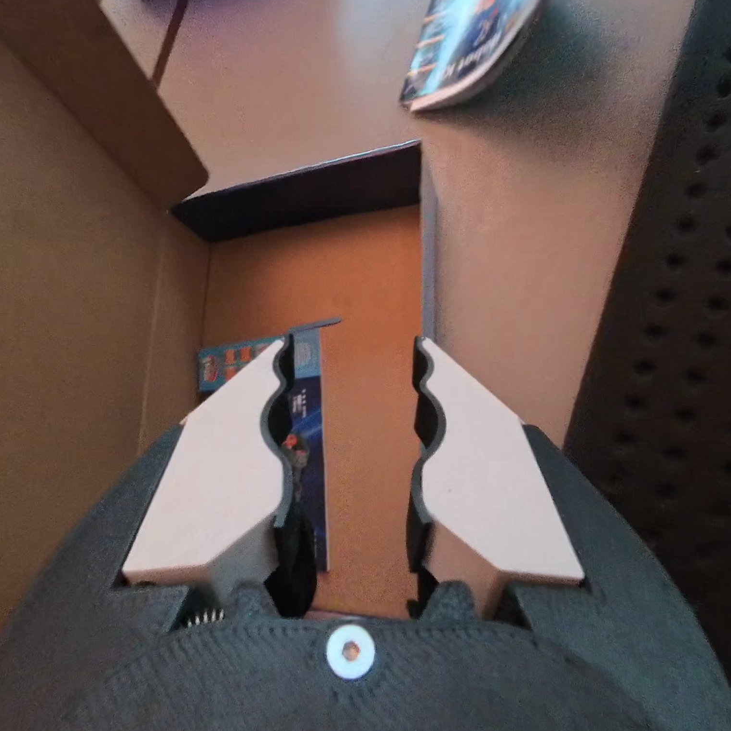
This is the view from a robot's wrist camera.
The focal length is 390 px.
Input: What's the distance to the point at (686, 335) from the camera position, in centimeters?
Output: 22.2 cm
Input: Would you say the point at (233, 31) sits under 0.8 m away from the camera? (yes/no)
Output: Yes
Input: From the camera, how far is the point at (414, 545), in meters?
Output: 0.074 m
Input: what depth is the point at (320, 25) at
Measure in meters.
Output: 0.392 m
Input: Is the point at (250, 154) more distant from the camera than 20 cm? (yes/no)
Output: Yes
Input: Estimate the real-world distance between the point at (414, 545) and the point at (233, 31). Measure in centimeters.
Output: 56.1 cm
